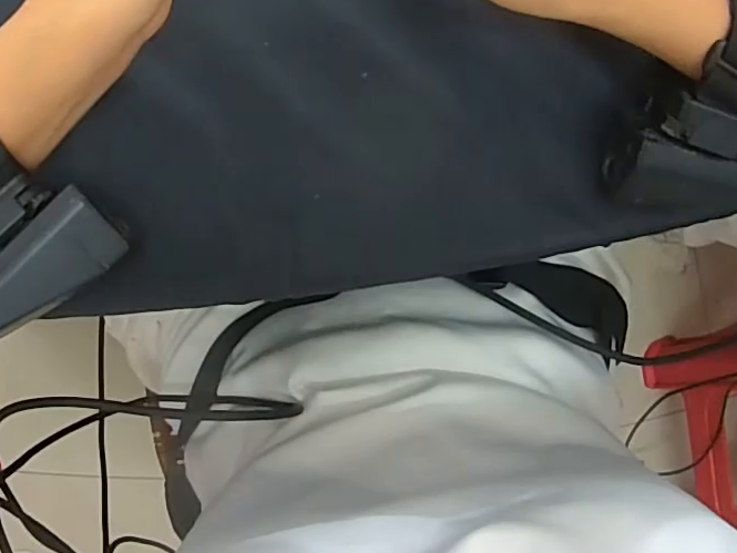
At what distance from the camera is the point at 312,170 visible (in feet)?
0.827

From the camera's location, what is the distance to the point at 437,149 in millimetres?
258

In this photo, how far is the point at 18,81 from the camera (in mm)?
175

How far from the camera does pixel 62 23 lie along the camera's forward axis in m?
0.170

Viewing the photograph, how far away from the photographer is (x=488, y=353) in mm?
378

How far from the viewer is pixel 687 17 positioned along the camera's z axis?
0.212 m

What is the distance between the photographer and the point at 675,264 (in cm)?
107.3

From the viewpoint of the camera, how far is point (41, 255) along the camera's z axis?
20.1cm

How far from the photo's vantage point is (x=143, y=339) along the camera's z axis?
0.505m
